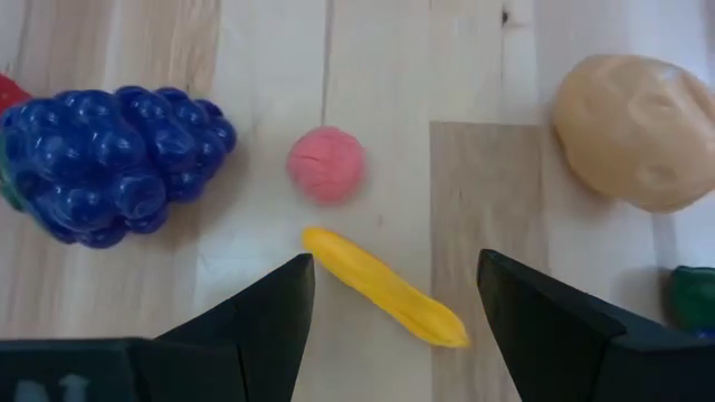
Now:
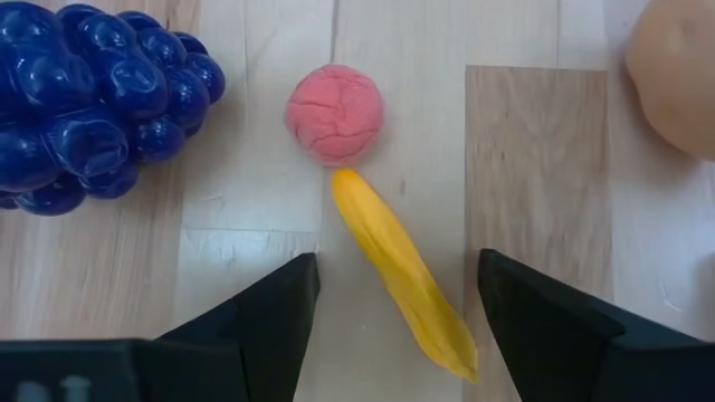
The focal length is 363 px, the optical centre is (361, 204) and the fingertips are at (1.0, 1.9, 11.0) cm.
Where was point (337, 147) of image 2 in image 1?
[328, 192]
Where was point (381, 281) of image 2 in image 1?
[365, 297]
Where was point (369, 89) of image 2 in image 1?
[353, 146]
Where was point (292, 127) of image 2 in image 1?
[292, 175]
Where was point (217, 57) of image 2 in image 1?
[229, 117]
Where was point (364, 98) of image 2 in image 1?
[350, 154]
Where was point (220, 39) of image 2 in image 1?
[231, 102]
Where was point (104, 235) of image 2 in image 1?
[132, 262]
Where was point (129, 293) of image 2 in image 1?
[153, 309]
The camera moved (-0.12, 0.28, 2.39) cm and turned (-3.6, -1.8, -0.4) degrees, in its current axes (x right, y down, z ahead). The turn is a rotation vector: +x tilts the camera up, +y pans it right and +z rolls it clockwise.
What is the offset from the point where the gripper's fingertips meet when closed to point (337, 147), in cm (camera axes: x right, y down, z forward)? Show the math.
Same point in image 1: (328, 192)
Lens distortion: small
With the camera's turn undone = (328, 192) rotated by (3.6, 1.8, 0.4) degrees = (340, 169)
Disparity in y = 169 - 147 = 22 px
Pixels from centre = 169 - 204 = -35 px
Depth = (focal length × move down - pixels from centre × move ahead) / disparity = (363 × 0.28 - (-35) × 2.39) / 22 = (101.64 - (-83.65)) / 22 = 185.29 / 22 = 8.4 cm
Right of the camera = (x - centre x) × depth / focal length = (337 - 361) × 8.4 / 363 = -0.6 cm
Down from the camera = (y - centre y) × depth / focal length = (147 - 204) × 8.4 / 363 = -1.3 cm
From the fingertips = (right, down, depth) - fingertips = (-0.6, -1.3, 8.4) - (1.0, 1.9, 11.0) = (-1.6, -3.2, -2.6) cm
Between the fingers? no
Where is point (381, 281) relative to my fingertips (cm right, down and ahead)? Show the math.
Same point in image 1: (365, 297)
Lens distortion: small
With the camera's turn undone = (365, 297) rotated by (3.6, 1.8, 0.4) degrees = (376, 273)
Disparity in y = 273 - 281 = -8 px, too small to triangulate
Estimated depth ≈ 10.2 cm
Right of the camera = (x - centre x) × depth / focal length = (381 - 361) × 10.2 / 363 = 0.6 cm
Down from the camera = (y - centre y) × depth / focal length = (281 - 204) × 10.2 / 363 = 2.2 cm
From the fingertips = (right, down, depth) - fingertips = (0.6, 2.2, 10.2) - (1.0, 1.9, 11.0) = (-0.4, 0.3, -0.8) cm
Between the fingers? yes
